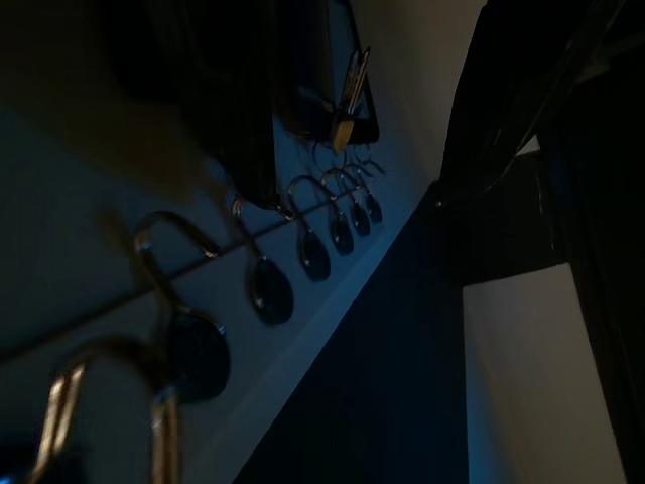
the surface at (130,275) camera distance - 8 centimetres
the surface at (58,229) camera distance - 7 centimetres
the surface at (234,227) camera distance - 11 centimetres
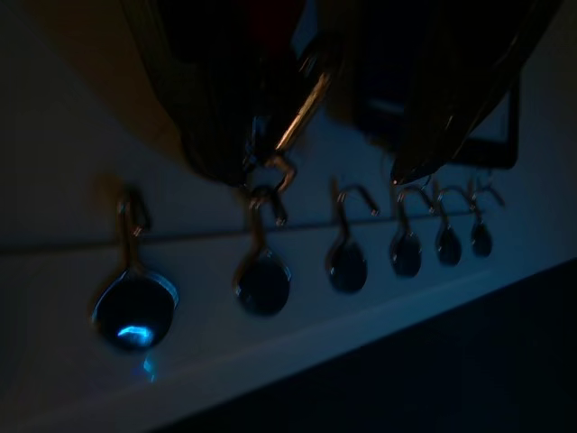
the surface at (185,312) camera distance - 11 centimetres
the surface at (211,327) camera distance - 11 centimetres
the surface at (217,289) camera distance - 11 centimetres
